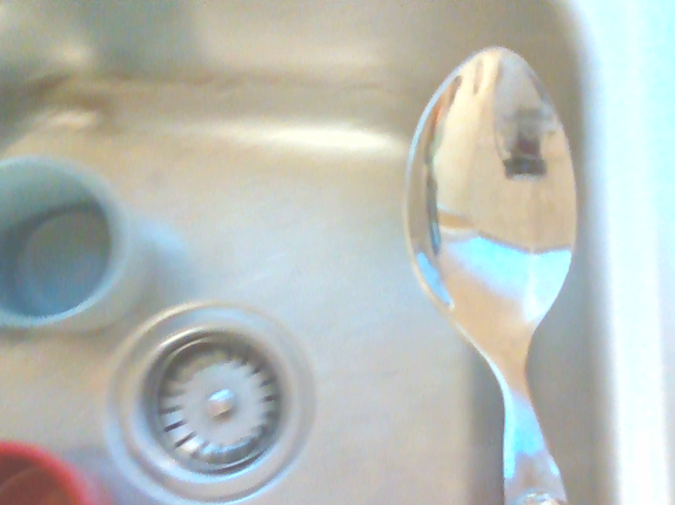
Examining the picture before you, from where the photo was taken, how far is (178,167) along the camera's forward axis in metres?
0.51

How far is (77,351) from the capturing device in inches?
19.34

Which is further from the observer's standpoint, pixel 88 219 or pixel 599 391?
pixel 88 219

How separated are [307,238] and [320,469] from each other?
134 millimetres

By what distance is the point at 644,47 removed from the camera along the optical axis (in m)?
0.31

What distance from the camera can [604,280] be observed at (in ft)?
0.96

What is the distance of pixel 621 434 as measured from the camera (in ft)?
0.91

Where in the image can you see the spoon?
[489,196]

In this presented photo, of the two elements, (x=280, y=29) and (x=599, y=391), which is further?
(x=280, y=29)

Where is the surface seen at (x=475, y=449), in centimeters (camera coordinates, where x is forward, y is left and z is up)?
(46.7, -7.8, -11.1)

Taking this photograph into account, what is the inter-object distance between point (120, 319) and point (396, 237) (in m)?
0.17

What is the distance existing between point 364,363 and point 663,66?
24.3cm

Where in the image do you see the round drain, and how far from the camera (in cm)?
[208,401], 48.4 cm

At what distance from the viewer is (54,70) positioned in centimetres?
51.6

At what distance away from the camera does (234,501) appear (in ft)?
1.54

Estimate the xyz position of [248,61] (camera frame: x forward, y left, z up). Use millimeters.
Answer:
(496, 52, 112)

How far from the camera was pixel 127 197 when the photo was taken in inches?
20.02

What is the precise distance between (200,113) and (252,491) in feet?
0.74

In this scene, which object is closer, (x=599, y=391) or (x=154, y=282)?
(x=599, y=391)
